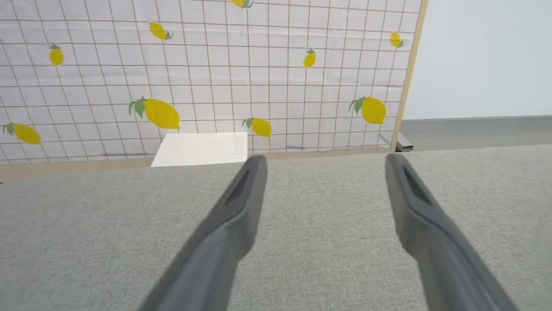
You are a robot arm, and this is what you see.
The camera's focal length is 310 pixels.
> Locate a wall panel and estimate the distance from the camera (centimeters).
(167, 43), 75.3 cm
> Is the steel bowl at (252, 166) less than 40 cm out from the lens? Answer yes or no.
I don't see any steel bowl in this image.
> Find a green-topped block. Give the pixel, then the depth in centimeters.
The camera can't see the green-topped block from here.
